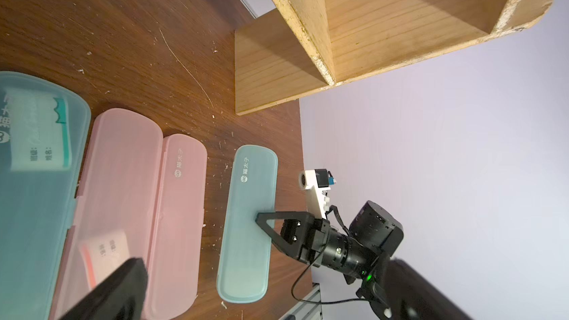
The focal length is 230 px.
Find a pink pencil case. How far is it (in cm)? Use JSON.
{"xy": [140, 194], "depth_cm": 27.0}
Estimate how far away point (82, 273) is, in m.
0.207
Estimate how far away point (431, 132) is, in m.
0.664
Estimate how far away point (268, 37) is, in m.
0.486
